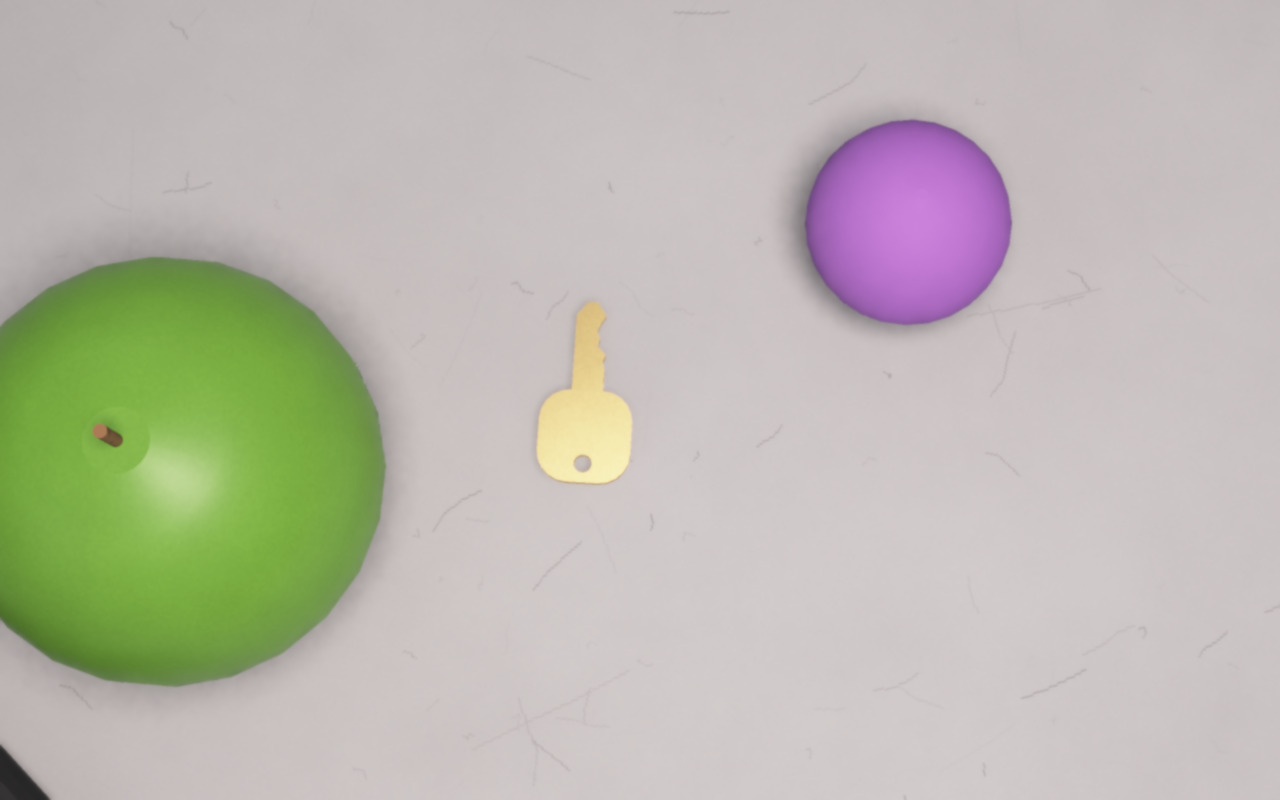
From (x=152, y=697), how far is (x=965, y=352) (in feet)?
0.622

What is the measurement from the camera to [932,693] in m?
0.403

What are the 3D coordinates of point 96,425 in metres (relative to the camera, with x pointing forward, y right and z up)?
(0.325, -0.093, -0.004)

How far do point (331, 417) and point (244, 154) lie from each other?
0.317 feet

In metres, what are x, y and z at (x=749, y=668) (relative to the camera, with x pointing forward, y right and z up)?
(0.404, 0.023, -0.057)

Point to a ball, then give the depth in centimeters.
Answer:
(908,222), 37.8 centimeters

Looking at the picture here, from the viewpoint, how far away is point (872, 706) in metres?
0.403

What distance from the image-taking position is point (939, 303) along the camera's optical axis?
1.273ft

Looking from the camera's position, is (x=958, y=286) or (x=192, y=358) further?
(x=958, y=286)

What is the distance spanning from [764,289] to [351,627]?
11.6cm

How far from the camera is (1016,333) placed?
417 mm

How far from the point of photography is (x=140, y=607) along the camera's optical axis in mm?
339

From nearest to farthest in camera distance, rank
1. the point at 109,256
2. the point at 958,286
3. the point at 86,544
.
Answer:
the point at 86,544 < the point at 958,286 < the point at 109,256

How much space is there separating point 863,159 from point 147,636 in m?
0.167

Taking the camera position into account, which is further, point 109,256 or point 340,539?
point 109,256

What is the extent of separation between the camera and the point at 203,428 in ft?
1.106

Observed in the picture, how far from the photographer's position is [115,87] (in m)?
0.427

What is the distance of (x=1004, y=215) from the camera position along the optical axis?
0.388 meters
